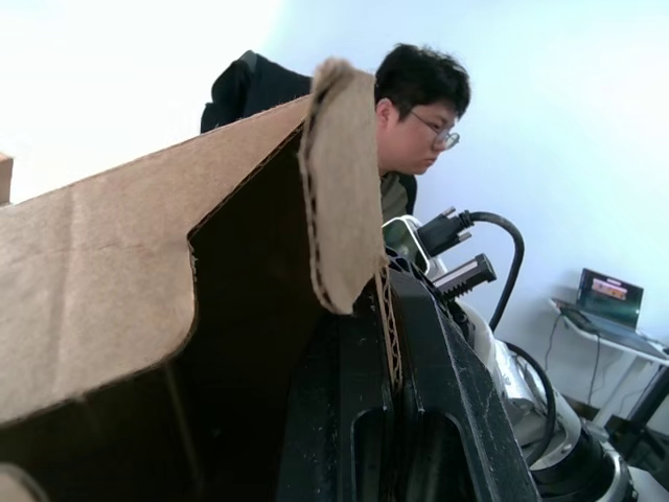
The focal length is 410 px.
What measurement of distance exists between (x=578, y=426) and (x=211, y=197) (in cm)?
32.4

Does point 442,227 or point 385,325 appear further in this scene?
point 442,227

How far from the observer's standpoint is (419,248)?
0.245 m

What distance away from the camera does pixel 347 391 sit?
0.201ft

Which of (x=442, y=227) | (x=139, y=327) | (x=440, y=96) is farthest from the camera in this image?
(x=440, y=96)

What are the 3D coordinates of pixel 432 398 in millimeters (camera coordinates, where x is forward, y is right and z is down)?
(60, 14, 22)

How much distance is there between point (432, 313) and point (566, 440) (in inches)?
11.10

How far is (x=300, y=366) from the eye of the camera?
6.7 centimetres

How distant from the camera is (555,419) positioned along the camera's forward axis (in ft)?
0.922

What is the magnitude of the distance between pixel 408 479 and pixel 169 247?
0.164 ft

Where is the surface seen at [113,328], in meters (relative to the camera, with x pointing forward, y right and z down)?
(0.057, -0.031, 0.011)

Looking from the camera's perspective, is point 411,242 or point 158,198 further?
point 411,242

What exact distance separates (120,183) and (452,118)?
0.899 m

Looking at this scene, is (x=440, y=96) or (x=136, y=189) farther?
(x=440, y=96)

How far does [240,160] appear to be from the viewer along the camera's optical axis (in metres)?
0.067

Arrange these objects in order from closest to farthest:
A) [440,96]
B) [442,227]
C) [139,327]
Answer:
[139,327], [442,227], [440,96]

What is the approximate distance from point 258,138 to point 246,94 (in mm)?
949

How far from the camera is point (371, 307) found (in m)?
0.074

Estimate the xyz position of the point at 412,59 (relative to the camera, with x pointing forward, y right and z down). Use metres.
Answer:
(0.862, 0.165, -0.402)

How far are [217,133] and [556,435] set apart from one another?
31.4 cm

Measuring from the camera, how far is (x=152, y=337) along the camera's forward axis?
0.182ft

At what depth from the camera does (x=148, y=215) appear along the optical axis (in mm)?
64

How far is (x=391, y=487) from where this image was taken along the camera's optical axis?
63mm
